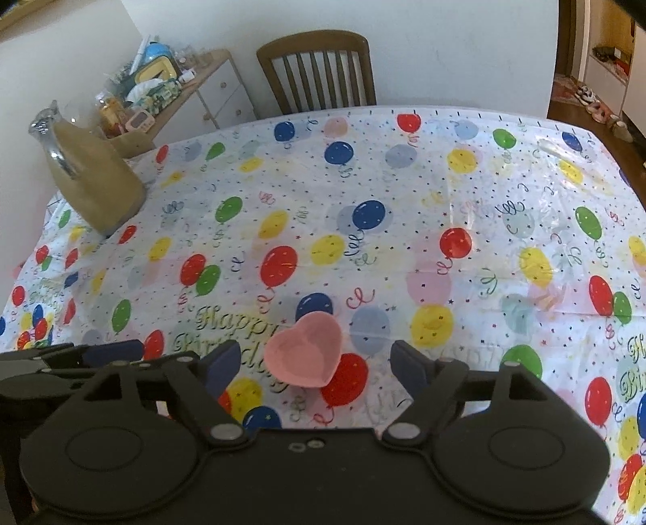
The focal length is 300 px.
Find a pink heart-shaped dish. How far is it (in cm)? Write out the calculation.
Location: (303, 354)
Edge pixels: (274, 377), (341, 332)
Apparent span = sqrt((341 - 274)^2 + (377 - 332)^2) = 81 px
Actual span: about 7.4 cm
Distance = focal length * actual span / apparent span = 300 * 7.4 / 81 = 27.4 cm
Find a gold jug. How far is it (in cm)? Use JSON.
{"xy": [91, 174], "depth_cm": 40.1}
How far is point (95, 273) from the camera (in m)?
0.436
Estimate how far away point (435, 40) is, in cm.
77.8
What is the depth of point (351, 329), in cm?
28.8
